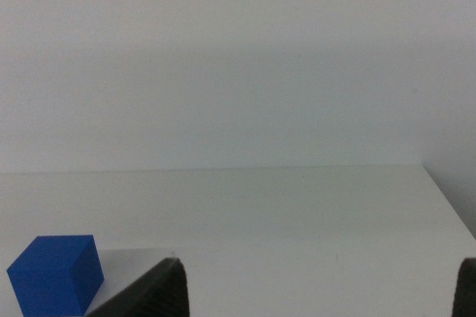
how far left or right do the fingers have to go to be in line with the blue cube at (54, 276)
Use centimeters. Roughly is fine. Left 20 centimetres.
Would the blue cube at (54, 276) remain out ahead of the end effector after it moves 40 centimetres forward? No.
